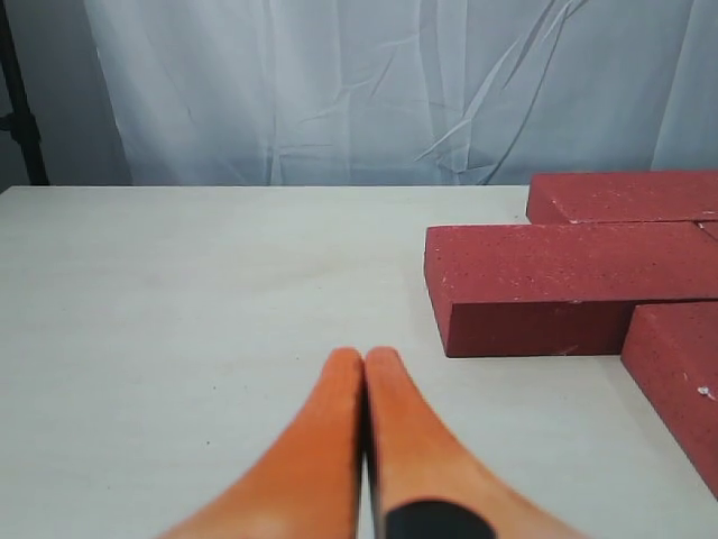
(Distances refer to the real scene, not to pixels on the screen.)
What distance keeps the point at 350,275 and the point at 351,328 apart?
0.08m

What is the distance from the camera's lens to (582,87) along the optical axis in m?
0.69

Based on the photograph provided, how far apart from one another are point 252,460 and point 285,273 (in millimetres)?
210

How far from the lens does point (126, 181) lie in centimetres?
75.3

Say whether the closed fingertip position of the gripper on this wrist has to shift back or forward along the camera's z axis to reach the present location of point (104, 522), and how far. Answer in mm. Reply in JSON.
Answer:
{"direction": "forward", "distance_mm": 175}

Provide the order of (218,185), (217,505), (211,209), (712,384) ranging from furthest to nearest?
(218,185) → (211,209) → (712,384) → (217,505)

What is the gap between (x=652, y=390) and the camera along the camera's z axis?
1.207 feet

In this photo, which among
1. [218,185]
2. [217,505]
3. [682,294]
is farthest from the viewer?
[218,185]

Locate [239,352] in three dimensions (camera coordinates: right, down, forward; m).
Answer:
(-0.088, 0.080, 0.414)

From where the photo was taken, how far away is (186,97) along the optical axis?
0.69 meters

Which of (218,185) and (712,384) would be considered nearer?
(712,384)

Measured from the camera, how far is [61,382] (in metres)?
0.39

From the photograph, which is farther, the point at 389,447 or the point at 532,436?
the point at 532,436

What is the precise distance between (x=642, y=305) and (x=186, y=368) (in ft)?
1.06

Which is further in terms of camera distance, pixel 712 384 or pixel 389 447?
pixel 712 384

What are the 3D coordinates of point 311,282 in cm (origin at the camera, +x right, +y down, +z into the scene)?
(-4.2, 3.4, 49.9)

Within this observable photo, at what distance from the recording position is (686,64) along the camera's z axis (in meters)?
0.67

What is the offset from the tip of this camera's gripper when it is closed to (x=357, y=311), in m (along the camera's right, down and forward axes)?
(-0.002, 0.024, 0.340)

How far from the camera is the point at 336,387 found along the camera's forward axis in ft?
0.32

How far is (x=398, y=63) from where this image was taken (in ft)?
2.21

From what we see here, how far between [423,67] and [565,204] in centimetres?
25.9

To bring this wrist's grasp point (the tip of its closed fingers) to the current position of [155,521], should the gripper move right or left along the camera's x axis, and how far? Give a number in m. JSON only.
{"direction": "left", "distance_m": 0.109}

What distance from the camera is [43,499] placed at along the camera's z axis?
0.31m

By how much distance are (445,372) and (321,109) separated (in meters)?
0.42

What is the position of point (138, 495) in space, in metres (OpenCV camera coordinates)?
(-0.121, 0.139, 0.309)

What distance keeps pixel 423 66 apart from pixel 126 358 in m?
0.47

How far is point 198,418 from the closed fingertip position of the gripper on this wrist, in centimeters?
27.2
